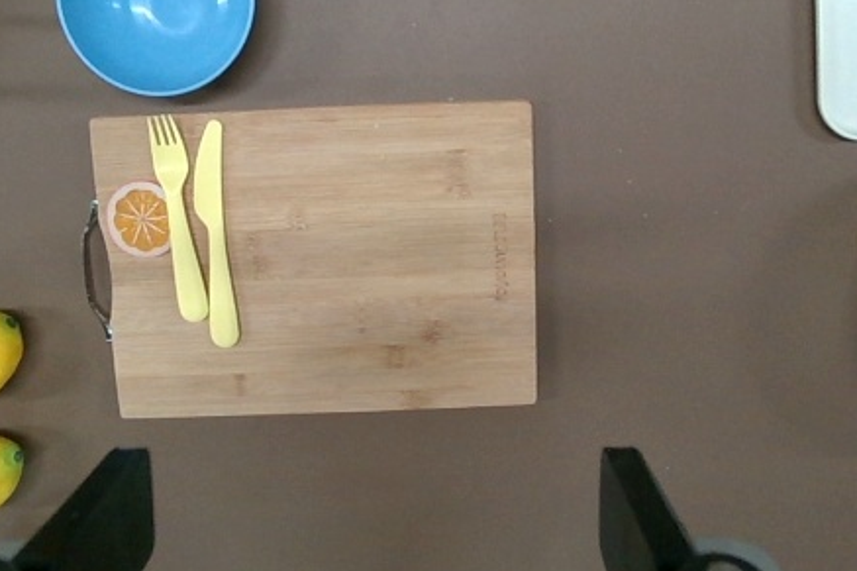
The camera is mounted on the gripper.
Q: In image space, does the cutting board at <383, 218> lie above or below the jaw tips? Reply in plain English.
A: The cutting board at <383, 218> appears above the jaw tips in the image.
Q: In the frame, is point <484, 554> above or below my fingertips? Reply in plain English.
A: In the frame, point <484, 554> is below the fingertips.
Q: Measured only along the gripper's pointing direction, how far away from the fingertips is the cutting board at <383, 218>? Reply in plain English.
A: To be level with the cutting board at <383, 218>, the gripper must still advance 40.9 cm.
